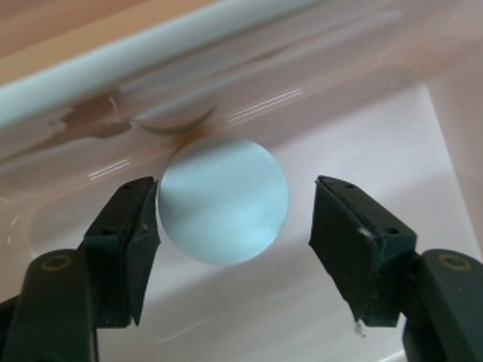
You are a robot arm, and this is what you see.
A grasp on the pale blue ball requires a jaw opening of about 36mm.
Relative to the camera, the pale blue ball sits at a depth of 91mm.
